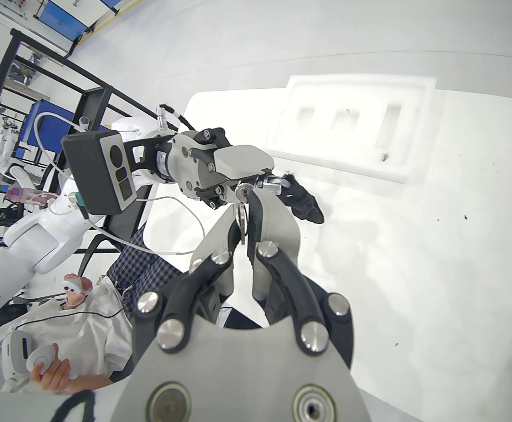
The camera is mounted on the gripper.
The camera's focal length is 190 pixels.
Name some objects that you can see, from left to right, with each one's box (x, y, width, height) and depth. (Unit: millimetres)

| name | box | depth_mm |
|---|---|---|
| blue box | [20, 100, 54, 53] | 1441 |
| white foam tray | [265, 74, 171, 109] | 378 |

